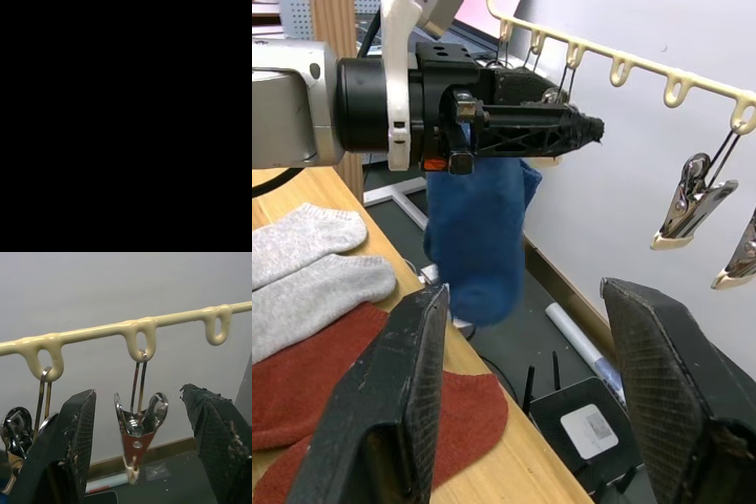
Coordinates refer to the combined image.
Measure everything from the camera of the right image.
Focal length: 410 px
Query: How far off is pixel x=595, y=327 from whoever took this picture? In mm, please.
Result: Maybe 1150 mm.
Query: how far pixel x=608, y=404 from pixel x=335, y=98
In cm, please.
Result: Just about 97.1 cm.
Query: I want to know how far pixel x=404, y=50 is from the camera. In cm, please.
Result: I'd say 18.0 cm.
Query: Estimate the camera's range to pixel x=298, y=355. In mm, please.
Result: Looks like 313 mm.
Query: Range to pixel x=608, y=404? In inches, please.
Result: It's 39.1 in away.
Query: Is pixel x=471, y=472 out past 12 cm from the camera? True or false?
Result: True
